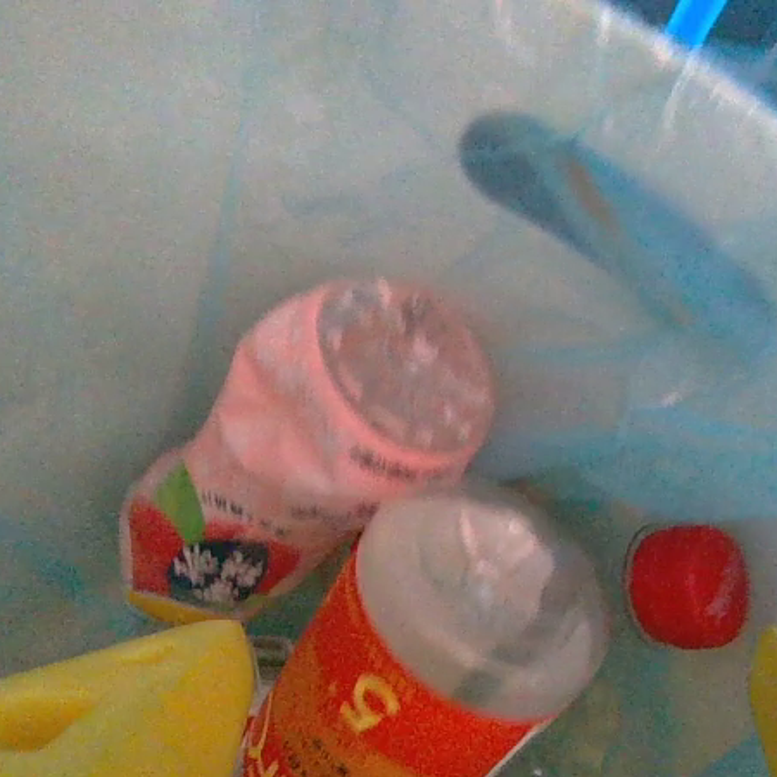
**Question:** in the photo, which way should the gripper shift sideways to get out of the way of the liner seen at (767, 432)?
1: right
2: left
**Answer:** 2

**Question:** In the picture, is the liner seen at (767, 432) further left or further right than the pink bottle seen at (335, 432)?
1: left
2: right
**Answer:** 2

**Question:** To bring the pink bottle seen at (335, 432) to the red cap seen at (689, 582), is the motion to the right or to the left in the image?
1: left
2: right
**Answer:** 2

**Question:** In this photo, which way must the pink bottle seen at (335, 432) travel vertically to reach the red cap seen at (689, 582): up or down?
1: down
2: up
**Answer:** 1

